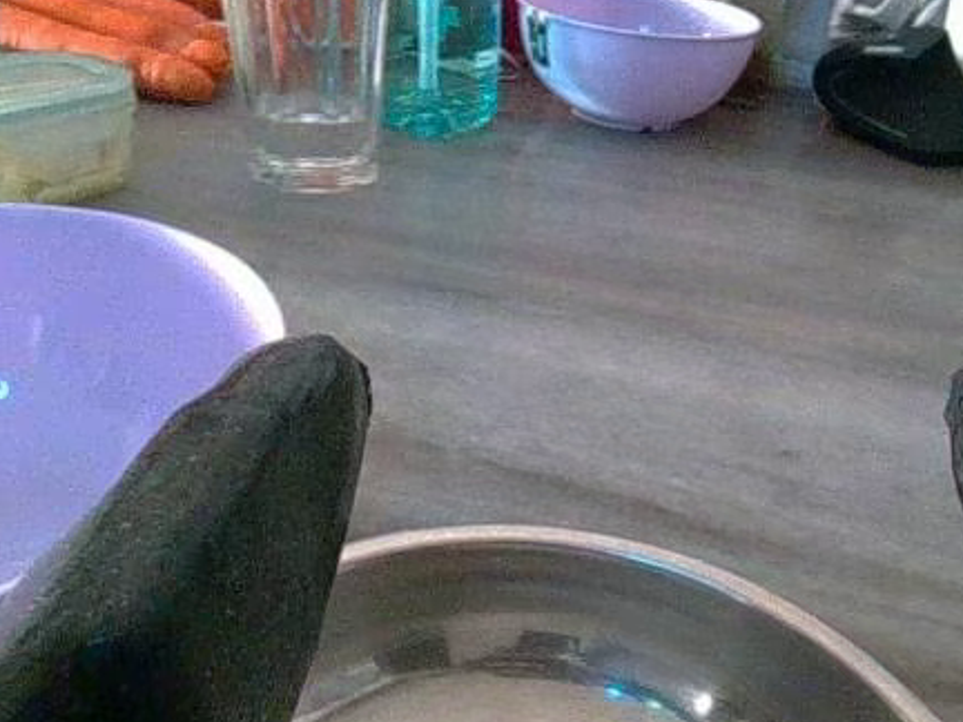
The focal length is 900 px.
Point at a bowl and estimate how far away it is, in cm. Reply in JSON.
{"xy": [636, 56], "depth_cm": 46.9}
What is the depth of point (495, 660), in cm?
18.9
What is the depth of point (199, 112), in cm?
47.6
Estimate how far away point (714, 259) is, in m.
0.39
